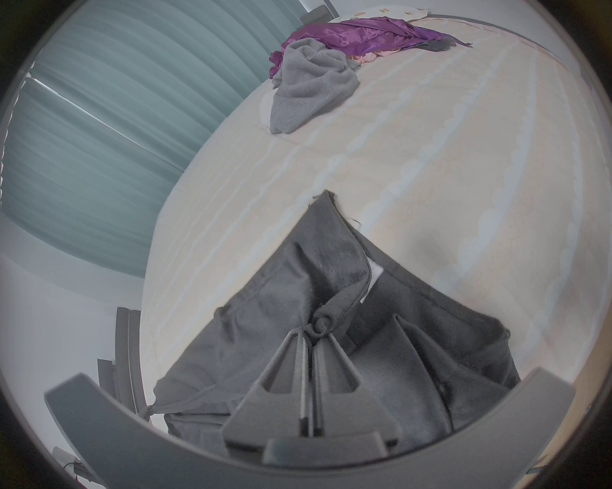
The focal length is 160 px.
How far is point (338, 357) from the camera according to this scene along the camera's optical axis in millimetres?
62

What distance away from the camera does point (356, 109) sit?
0.613ft

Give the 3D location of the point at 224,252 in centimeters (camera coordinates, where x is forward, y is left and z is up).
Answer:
(23.5, 12.2, -1.3)

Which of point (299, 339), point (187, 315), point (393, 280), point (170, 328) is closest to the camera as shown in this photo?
point (299, 339)

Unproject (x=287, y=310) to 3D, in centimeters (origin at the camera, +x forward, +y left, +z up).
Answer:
(13.4, 1.5, -5.6)

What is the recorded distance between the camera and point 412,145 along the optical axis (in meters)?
0.13

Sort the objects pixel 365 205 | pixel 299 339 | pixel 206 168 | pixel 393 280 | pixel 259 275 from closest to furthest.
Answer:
pixel 299 339 < pixel 393 280 < pixel 365 205 < pixel 259 275 < pixel 206 168

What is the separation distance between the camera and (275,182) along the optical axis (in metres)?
0.22

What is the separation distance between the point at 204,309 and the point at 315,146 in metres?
0.29

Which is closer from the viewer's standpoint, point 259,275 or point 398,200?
point 398,200

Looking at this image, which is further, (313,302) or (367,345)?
(313,302)

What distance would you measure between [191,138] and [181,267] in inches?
50.18

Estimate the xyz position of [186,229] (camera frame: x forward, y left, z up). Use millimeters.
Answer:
(392, 327, 41)

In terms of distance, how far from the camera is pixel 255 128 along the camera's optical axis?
14.49 inches

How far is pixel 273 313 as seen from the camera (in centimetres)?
14.4

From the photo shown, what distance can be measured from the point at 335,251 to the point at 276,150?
218 millimetres

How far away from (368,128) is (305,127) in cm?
11.4

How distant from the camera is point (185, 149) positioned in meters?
1.03

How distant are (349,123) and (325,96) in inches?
2.65

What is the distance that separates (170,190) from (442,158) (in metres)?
1.76

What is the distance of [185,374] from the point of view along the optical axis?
0.19m

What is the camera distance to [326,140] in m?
0.20

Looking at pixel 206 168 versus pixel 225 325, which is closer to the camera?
pixel 225 325
